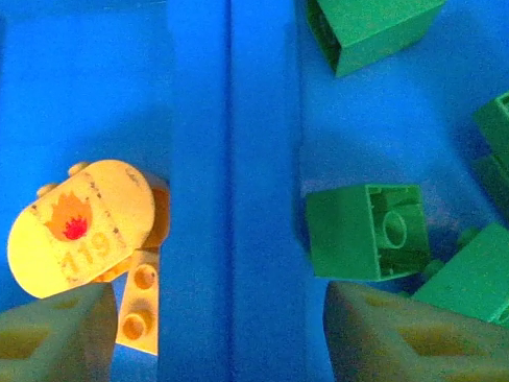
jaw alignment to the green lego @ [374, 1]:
Right by 0.056m and up by 0.056m.
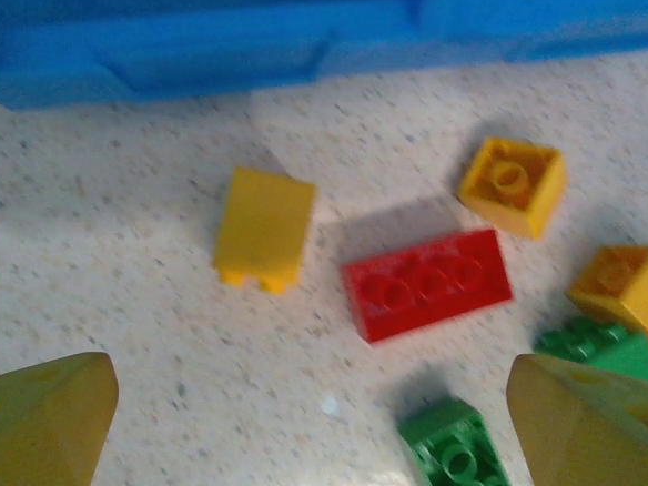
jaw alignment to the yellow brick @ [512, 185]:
Right by 0.085m and up by 0.002m.
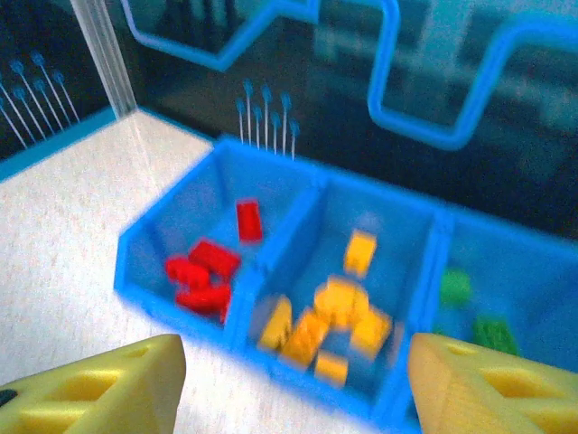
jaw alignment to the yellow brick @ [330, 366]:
Right by 0.038m and down by 0.219m.
